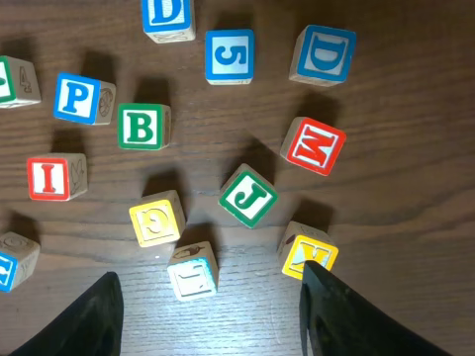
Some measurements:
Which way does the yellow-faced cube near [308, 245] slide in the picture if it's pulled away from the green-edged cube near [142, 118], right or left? Right.
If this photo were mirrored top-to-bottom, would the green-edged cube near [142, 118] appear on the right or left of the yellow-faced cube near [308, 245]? Left.
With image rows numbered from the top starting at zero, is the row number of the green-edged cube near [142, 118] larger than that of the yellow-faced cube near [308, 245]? No.
